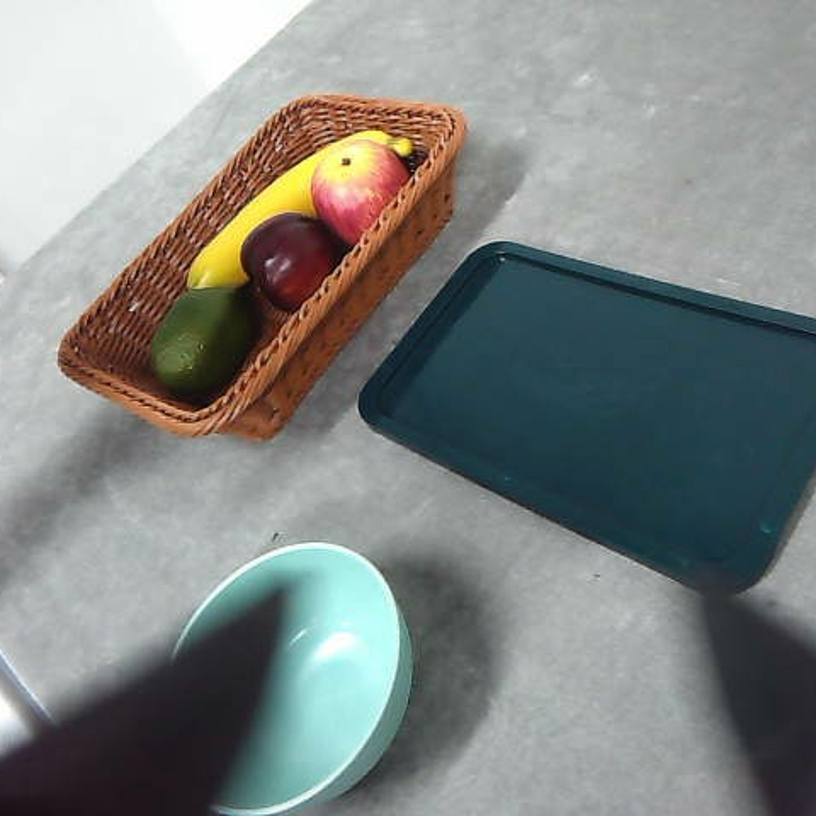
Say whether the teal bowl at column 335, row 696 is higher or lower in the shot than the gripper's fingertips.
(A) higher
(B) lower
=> B
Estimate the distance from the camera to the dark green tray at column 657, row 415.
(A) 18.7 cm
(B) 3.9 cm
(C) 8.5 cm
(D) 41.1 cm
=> D
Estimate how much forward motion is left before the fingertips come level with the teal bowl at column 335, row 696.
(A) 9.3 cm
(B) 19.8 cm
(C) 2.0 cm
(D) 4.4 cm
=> B
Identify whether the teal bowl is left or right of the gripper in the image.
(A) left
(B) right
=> A
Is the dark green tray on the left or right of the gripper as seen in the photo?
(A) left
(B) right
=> B
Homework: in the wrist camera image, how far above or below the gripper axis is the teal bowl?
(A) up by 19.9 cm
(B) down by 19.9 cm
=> B
